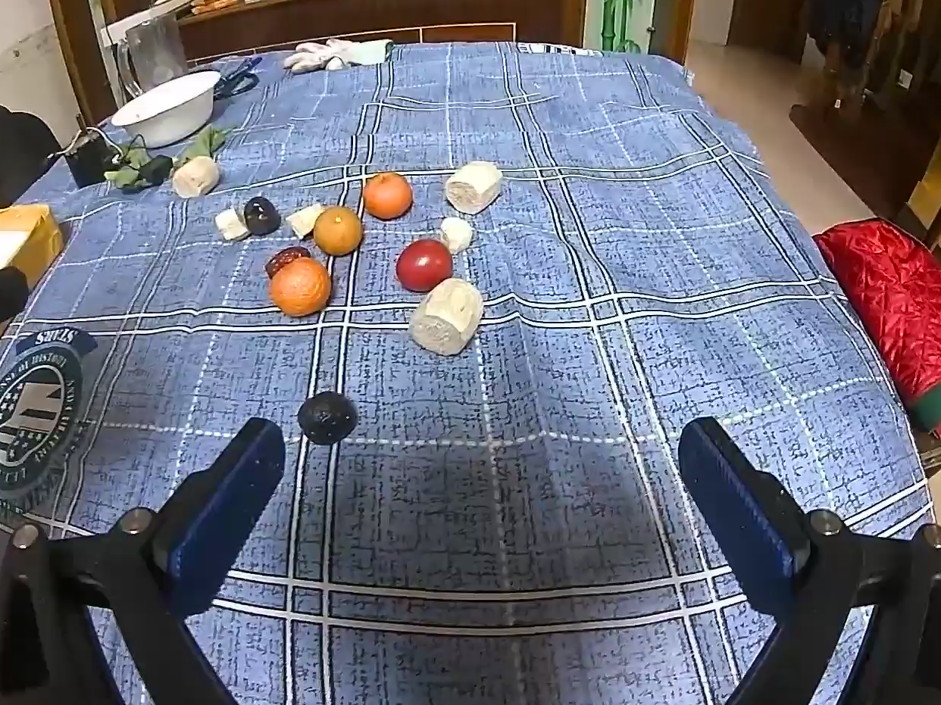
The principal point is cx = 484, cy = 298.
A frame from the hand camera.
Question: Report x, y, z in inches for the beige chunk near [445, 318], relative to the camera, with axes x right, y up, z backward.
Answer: -0.6, -0.5, -8.7

